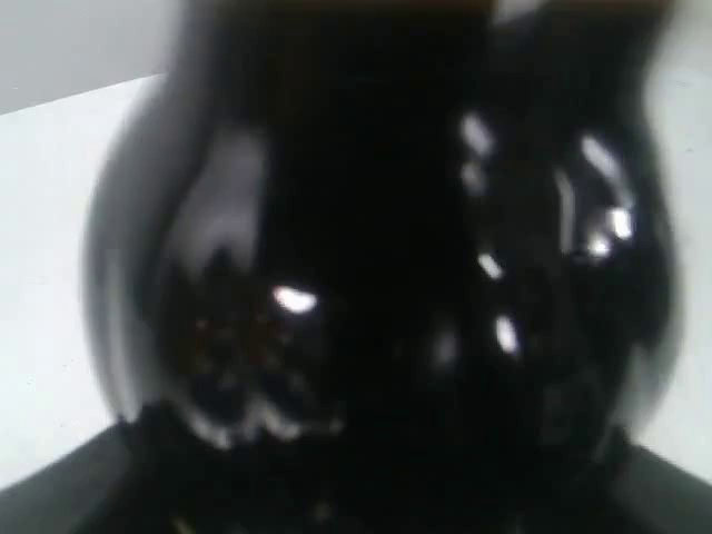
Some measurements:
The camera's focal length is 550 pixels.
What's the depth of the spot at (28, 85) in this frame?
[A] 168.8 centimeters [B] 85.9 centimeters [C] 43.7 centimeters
[C]
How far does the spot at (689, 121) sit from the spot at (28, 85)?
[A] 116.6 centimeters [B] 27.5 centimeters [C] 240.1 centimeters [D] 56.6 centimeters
[D]
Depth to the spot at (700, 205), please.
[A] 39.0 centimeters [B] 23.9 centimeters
[A]
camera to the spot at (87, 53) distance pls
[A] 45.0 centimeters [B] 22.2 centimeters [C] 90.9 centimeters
[A]
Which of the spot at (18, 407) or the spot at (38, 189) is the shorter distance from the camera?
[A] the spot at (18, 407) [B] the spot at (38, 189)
[A]
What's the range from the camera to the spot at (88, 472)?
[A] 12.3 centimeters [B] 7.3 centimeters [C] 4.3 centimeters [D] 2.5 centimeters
[B]
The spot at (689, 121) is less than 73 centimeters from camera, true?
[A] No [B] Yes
[B]
